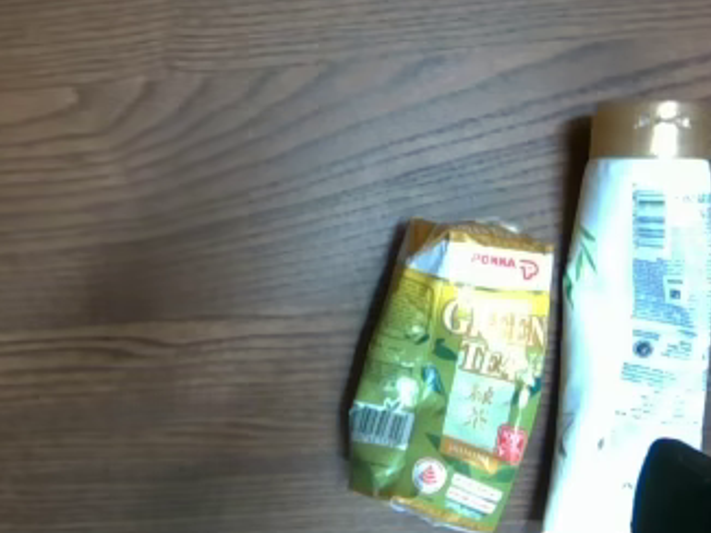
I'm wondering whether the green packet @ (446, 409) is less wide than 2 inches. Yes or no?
no

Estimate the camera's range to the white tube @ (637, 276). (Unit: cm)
30.5 centimeters

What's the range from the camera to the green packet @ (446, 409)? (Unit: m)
0.310 meters

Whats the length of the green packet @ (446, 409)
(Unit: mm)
128 millimeters

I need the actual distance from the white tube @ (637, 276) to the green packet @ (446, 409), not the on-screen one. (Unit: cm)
10.1 centimeters

